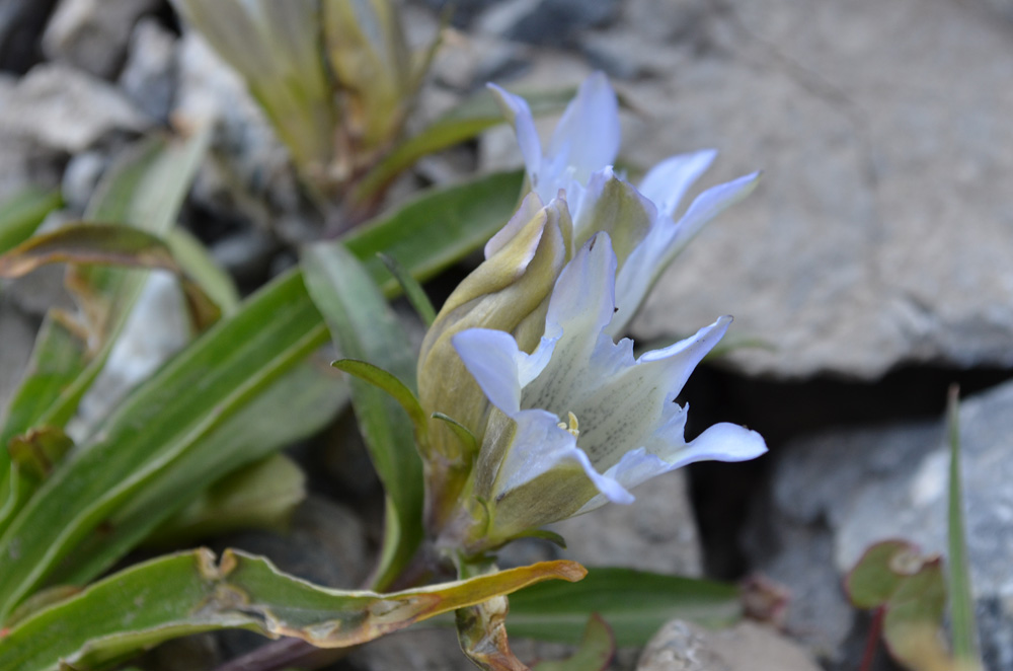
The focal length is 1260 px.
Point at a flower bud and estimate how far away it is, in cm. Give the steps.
Position in the image: (495, 309)
Opposite edges: (431, 447), (556, 200)
Size in pixels = √((556 − 431)² + (447 − 200)²) = 277 px
Actual size ≈ 3.4 cm
Distance = focal length × actual size ÷ size in pixels = 1260 × 3.4 ÷ 277 = 15.5 cm
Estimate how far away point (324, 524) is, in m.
0.226
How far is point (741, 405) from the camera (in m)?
0.281
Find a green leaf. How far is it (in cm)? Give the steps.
Position in the image: (369, 401)
Opposite edges: (341, 246), (408, 560)
Size in pixels = √((408 − 341)² + (560 − 246)²) = 321 px
Actual size ≈ 4.8 cm
Distance = focal length × actual size ÷ size in pixels = 1260 × 4.8 ÷ 321 = 18.8 cm
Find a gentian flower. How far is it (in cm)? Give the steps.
Position in the image: (580, 409)
Opposite edges: (462, 534), (720, 318)
Size in pixels = √((720 − 462)² + (534 − 318)²) = 336 px
Actual size ≈ 4.0 cm
Distance = focal length × actual size ÷ size in pixels = 1260 × 4.0 ÷ 336 = 15.0 cm
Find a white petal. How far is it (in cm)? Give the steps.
Position in the image: (574, 324)
Opposite edges: (548, 409), (605, 233)
Size in pixels = √((605 − 548)² + (409 − 233)²) = 185 px
Actual size ≈ 2.2 cm
Distance = focal length × actual size ÷ size in pixels = 1260 × 2.2 ÷ 185 = 15.0 cm
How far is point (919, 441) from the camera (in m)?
0.255
